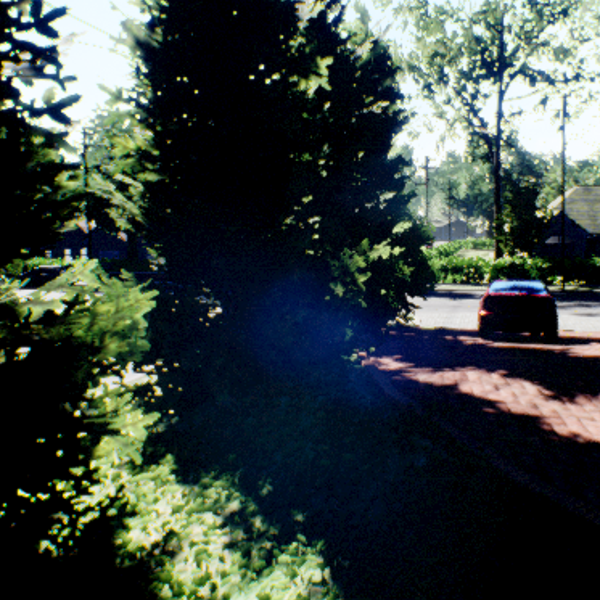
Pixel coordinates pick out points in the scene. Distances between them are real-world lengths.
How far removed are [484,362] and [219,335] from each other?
4719 mm

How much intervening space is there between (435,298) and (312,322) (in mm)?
22012

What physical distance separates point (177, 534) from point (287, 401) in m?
2.78

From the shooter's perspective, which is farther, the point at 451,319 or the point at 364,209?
the point at 451,319

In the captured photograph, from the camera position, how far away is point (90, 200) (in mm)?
41266

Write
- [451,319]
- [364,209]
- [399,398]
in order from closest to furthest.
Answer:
[399,398] → [364,209] → [451,319]

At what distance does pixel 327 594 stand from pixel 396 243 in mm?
16325

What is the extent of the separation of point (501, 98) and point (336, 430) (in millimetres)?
33898

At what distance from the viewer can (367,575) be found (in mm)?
4051

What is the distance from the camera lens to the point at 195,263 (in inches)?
381

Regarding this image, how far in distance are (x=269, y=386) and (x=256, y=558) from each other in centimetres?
398

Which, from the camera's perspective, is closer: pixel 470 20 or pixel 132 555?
pixel 132 555

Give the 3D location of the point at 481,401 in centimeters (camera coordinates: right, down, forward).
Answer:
(252, 139, 692)

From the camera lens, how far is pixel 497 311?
12.0 m

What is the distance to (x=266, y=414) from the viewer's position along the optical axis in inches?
291

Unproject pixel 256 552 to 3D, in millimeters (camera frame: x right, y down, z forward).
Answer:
(-350, 2241, 4923)

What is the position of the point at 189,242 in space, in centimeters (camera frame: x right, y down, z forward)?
(-177, -98, 879)

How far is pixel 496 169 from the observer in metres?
35.7

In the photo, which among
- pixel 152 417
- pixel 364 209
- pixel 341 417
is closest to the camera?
pixel 152 417

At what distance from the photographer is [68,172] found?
4.40 m

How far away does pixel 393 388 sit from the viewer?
7573 millimetres

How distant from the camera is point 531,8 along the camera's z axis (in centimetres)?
2792

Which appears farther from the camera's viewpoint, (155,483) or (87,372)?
(155,483)
